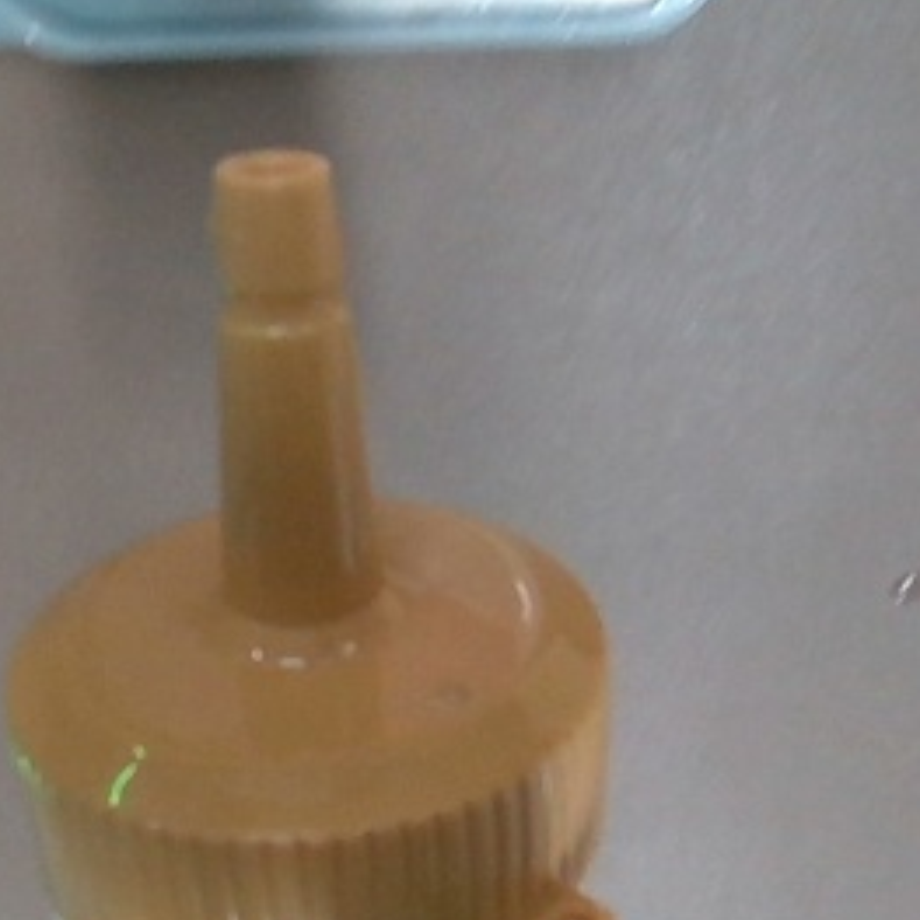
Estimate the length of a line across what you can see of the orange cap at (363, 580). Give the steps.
Actual size: about 4.6 cm
Endpoints: (73, 585), (573, 578)
Size in the image = sqrt((573 - 73)^2 + (585 - 578)^2) = 500 px
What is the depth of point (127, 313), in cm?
34.5
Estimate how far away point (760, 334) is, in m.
0.34
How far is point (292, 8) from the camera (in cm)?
26.0
